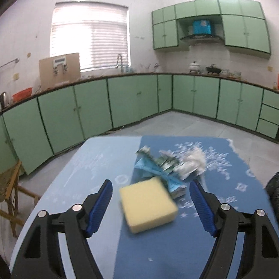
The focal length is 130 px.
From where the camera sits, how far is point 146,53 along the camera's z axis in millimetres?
2315

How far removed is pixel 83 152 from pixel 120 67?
2.065 m

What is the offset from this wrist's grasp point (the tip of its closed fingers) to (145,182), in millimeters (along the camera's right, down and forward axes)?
(0, 42, 117)

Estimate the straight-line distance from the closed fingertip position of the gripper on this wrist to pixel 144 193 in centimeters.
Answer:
10.7

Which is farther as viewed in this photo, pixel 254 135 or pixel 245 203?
pixel 254 135

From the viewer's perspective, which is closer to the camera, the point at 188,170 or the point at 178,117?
the point at 188,170

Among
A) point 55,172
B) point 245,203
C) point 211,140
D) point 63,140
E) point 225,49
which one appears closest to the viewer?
point 245,203

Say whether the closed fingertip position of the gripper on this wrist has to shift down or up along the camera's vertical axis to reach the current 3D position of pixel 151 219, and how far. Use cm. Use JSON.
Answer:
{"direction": "down", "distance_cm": 8.1}

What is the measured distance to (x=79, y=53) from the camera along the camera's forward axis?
128.8 cm

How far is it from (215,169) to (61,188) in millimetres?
409

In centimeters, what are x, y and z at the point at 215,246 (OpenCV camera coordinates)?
(3.4, 4.9, 3.7)

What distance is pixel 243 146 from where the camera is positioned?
1.217 m

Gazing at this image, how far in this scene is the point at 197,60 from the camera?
2154 millimetres

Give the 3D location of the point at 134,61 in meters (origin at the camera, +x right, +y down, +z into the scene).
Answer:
(-0.129, -1.487, 2.202)

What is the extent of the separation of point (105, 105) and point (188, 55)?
2.100m

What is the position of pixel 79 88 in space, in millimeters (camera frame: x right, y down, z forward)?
(-684, -573, 1297)

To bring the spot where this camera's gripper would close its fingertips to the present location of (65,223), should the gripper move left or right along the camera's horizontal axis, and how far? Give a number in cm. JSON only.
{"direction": "left", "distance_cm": 5.4}

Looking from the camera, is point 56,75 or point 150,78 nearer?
point 56,75

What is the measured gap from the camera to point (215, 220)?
0.185 ft

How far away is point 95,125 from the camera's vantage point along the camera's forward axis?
159.9 centimetres

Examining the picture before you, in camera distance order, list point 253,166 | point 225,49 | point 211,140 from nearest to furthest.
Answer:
point 211,140 < point 253,166 < point 225,49

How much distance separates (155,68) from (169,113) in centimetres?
107.9

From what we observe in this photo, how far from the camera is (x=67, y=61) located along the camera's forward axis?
1.228 m

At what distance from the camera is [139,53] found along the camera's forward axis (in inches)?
86.99

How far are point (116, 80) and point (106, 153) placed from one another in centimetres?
143.0

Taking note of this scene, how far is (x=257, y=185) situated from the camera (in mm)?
208

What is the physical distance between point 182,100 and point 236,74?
44.41 inches
